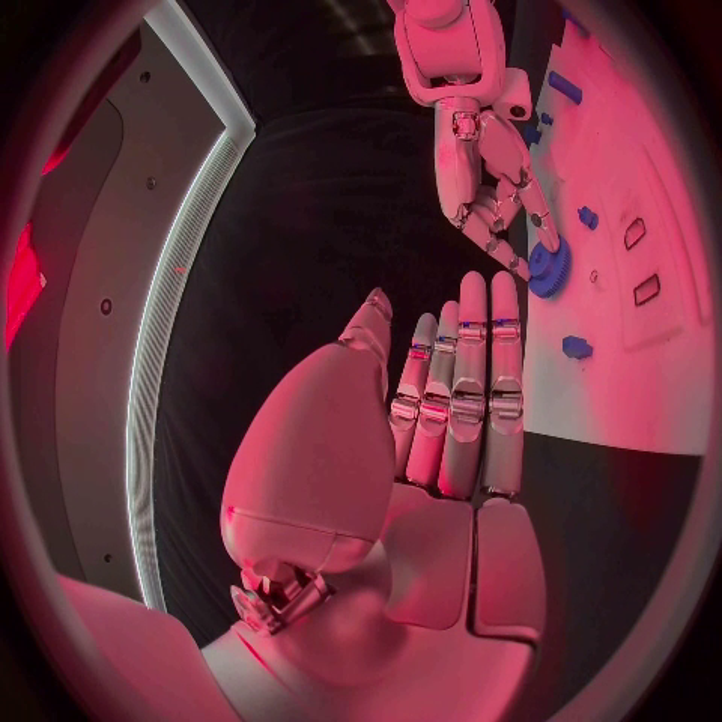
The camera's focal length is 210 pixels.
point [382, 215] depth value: 67.1 cm.
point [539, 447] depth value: 17.2 cm.
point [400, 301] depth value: 61.2 cm.
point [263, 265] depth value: 80.1 cm.
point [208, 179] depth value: 97.2 cm.
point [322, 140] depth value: 84.2 cm.
